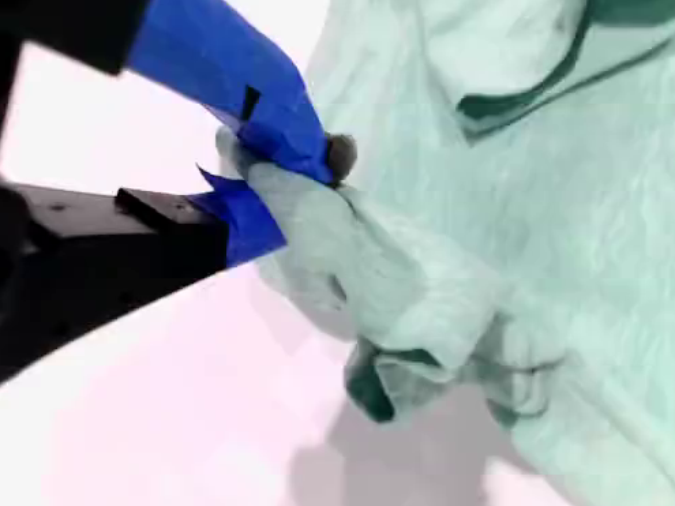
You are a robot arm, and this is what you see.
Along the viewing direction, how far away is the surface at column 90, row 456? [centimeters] 22.8 cm.
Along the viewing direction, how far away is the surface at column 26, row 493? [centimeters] 25.2 cm.
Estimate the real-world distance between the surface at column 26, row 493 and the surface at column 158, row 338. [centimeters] 10.0 cm.
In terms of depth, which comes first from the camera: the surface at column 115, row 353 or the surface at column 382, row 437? The surface at column 382, row 437.
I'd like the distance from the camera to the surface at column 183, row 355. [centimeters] 20.4 cm.
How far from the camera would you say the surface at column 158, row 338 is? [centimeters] 21.4 cm.
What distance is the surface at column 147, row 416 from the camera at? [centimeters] 21.0 cm.
